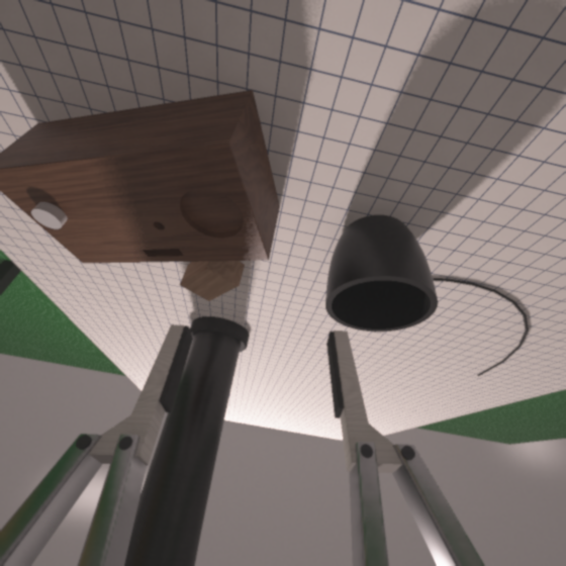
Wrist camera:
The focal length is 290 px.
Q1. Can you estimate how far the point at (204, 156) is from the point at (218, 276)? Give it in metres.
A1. 0.143

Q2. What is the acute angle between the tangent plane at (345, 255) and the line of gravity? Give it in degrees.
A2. 5

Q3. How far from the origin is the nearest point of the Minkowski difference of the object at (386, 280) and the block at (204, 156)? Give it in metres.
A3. 0.047

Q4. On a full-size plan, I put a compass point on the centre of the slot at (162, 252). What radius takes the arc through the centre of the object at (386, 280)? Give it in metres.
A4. 0.159

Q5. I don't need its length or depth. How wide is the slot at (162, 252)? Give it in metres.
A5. 0.008

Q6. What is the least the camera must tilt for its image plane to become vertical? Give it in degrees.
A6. 35

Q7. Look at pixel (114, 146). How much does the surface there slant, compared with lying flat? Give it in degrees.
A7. 90

